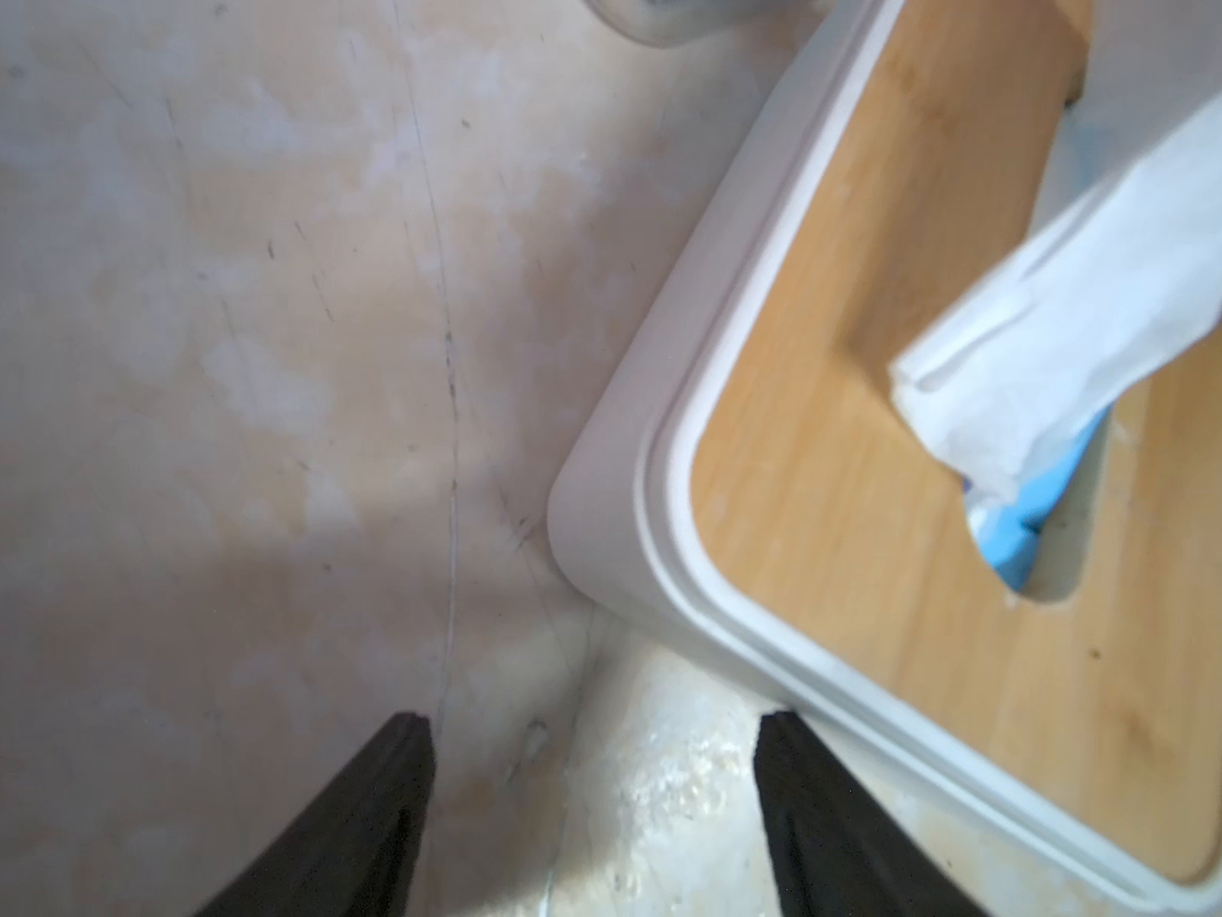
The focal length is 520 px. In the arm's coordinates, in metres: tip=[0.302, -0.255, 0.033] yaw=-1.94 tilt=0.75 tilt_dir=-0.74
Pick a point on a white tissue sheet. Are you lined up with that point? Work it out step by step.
White tissue sheet: pixel (1189, 141)
Spot straight below the gripper: (557, 714)
Error right in the picture ≈ 0.065 m
Error up in the picture ≈ 0.082 m
Picture right, in the arm's axes = (cos(yaw), sin(yaw)) = (cos(-1.94), sin(-1.94)) = (-0.361, -0.933)
Picture up, in the arm's axes = (-sin(yaw), cos(yaw)) = (0.933, -0.361)
Move = error right × picture right + error up × picture up = 0.065 × (-0.361, -0.933) + 0.082 × (0.933, -0.361) = (0.053, -0.090) m
Target = tip + move = (0.302, -0.255) + (0.053, -0.090) = (0.355, -0.345) m
Length of the move = √(0.053² + (-0.090)²) = 0.104 m
Lined up (within 0.02 m)? 0.104 ≥ 0.02, so no
